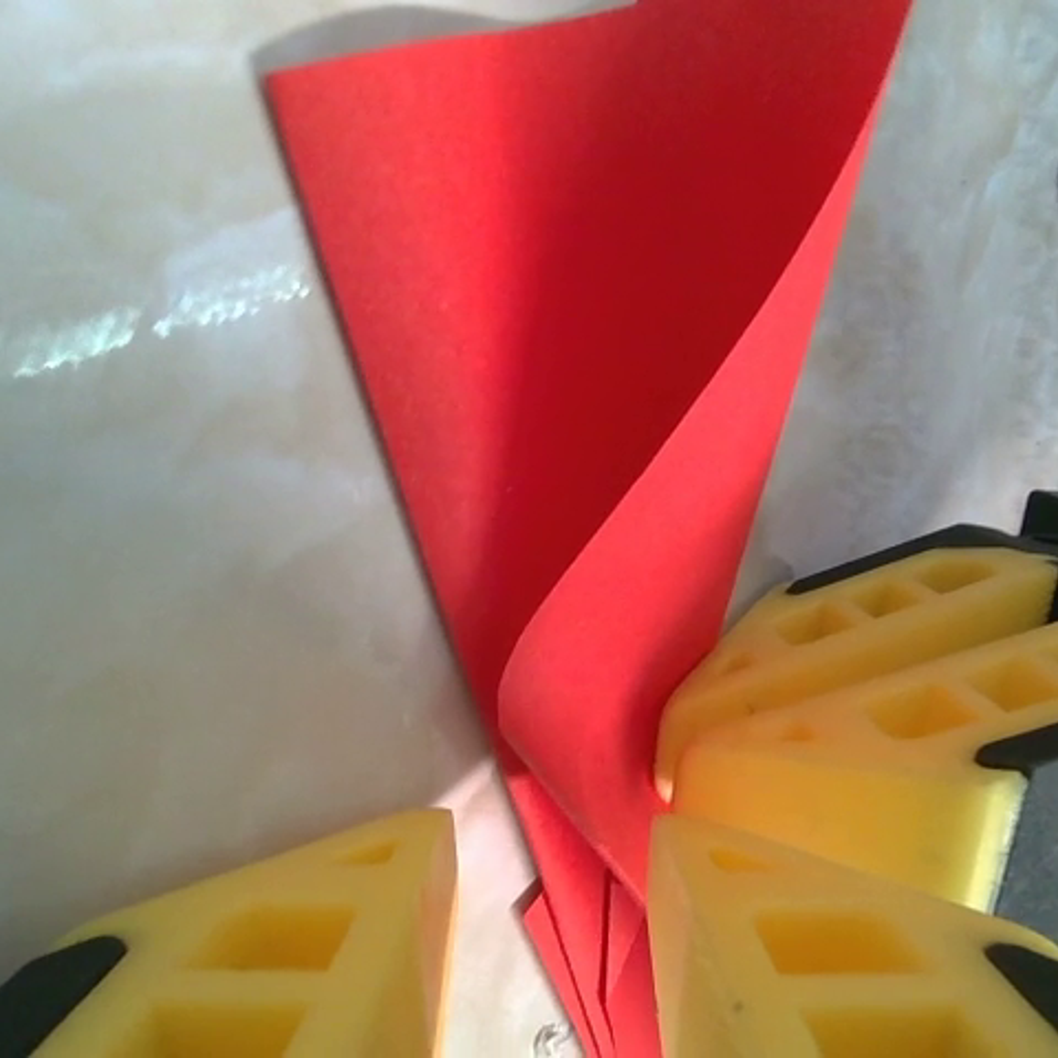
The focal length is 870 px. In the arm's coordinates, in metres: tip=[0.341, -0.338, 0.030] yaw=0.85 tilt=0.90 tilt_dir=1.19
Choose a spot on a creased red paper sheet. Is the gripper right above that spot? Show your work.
Creased red paper sheet: at (576, 221)
Where the gripper would land: (468, 813)
Gap right in the image ≈ 0.010 m
Gap up in the image ≈ 0.067 m
Image right, in the arm's axes = (cos(yaw), sin(yaw)) = (cos(0.85), sin(0.85)) = (0.660, 0.751)
Image up, in the arm's axes = (-sin(yaw), cos(yaw)) = (-0.751, 0.660)
Move = gap right * image right + gap up * image up = 0.010 * (0.660, 0.751) + 0.067 * (-0.751, 0.660) = (-0.044, 0.052) m
Goal = tip + move = (0.341, -0.338) + (-0.044, 0.052) = (0.297, -0.286) m
Length of the move = sqrt((-0.044)^2 + 0.052^2) = 0.068 m
Lined up (within 0.02 m)? 0.068 >= 0.02, so no
